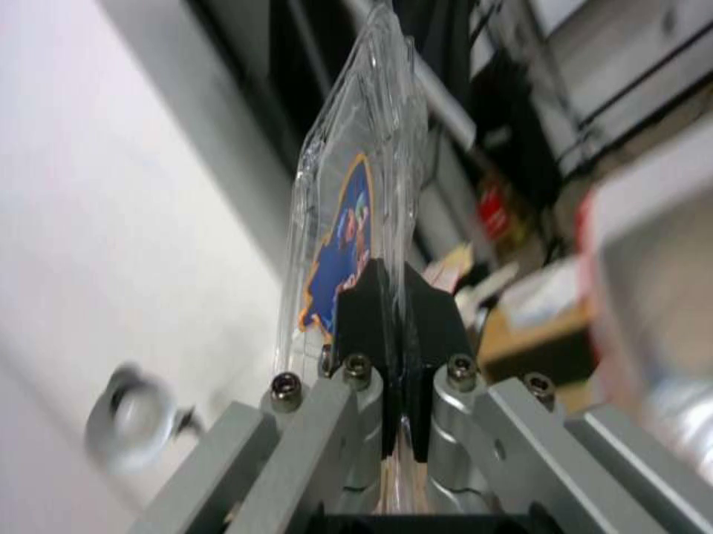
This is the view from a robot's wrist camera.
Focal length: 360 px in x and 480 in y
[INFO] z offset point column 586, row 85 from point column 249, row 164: 1321 mm
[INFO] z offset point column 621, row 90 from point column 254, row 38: 1310 mm
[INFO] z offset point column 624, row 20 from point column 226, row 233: 1244 mm
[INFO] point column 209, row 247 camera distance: 744 mm
